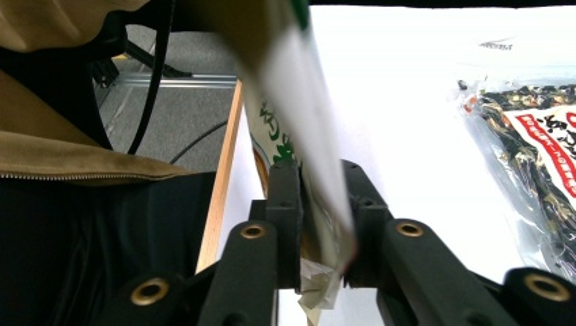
What's the distance to pixel (359,143) from the camera position? Roughly 24.7 cm.
What's the distance to pixel (260,243) from the camera position? Roughly 6.8 cm.
What's the distance to pixel (141,193) from the camera position? Roughly 32.5 cm.
What's the distance to pixel (15,110) from the camera position? Roughly 26.9 cm.
What's the distance to pixel (484,86) from the camera position? Roughly 26.2 cm.
What's the distance to pixel (53,185) from the camera position? Roughly 26.5 cm.
How much distance separates the camera from pixel (343,45)? Roughly 32.7 cm.
